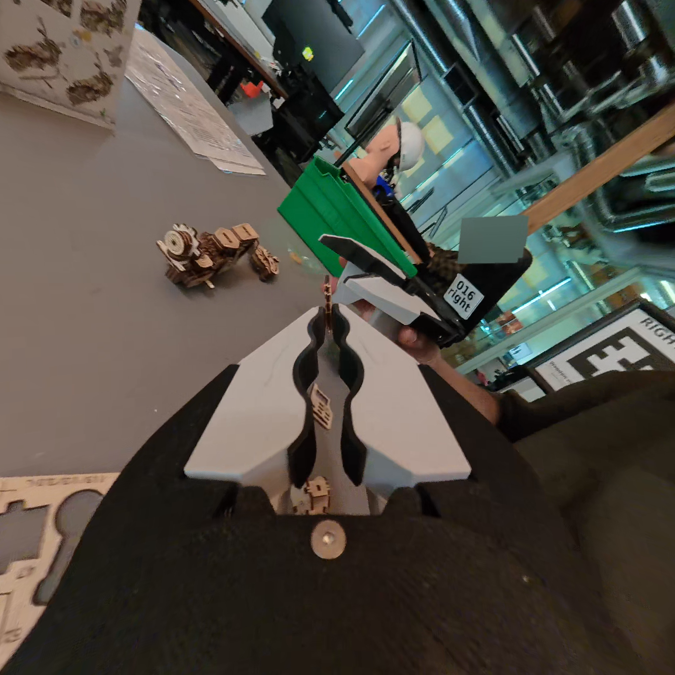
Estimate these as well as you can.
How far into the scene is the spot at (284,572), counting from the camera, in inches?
It's 1.8 in away.

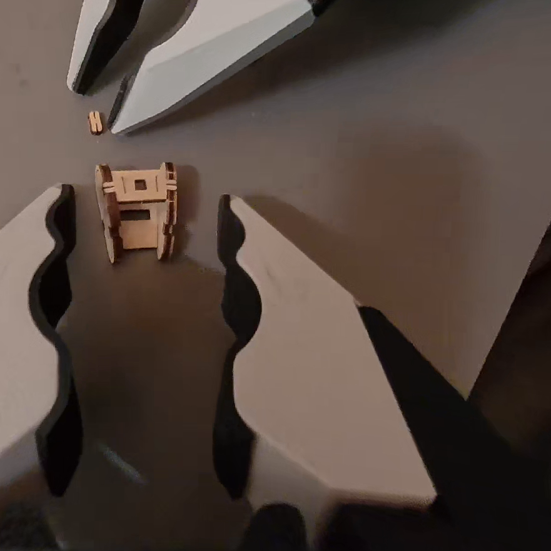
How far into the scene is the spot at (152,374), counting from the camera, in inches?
It's 5.7 in away.

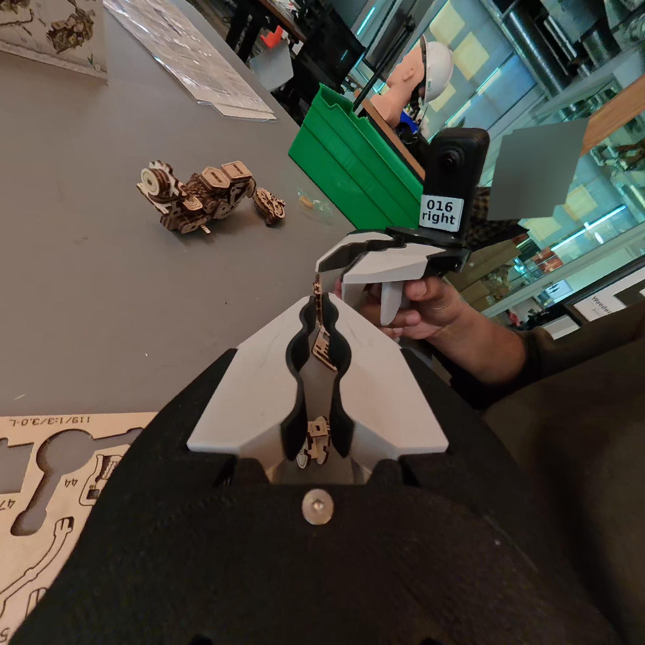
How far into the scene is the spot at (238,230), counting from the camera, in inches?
It's 9.9 in away.

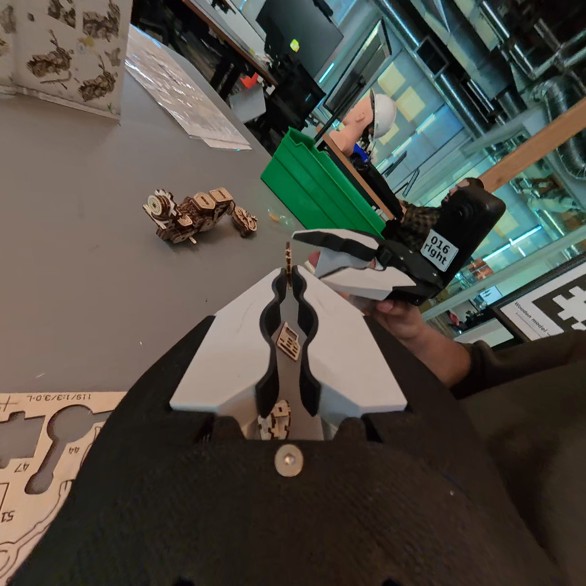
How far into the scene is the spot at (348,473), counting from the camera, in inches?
It's 1.9 in away.

